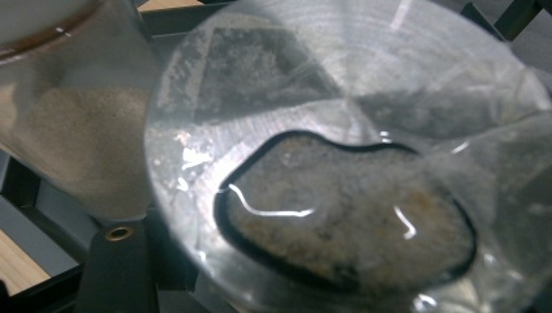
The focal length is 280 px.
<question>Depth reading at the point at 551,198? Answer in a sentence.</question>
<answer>I'd say 11.9 centimetres.</answer>
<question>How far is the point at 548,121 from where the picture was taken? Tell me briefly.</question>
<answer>Around 15.4 centimetres.</answer>
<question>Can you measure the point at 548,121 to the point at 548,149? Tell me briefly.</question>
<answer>Just about 2.3 centimetres.</answer>
